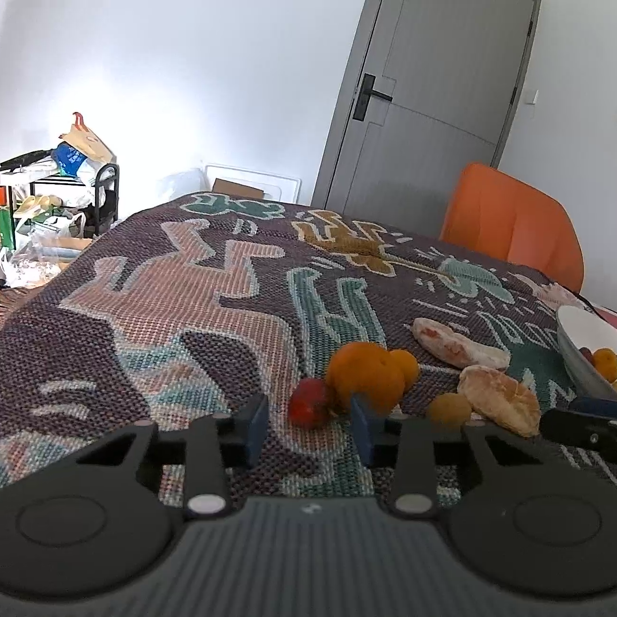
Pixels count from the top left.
To grasp the small red fruit at x=309, y=409, the gripper must open about 19 millimeters.
The actual distance between the small red fruit at x=309, y=409 and the yellow fruit at x=449, y=408 is close to 79 millimeters.
Comparing the orange chair and the cluttered rack, the more distant object is the cluttered rack.
As far as I can tell, the grey door is 1405 millimeters from the camera.
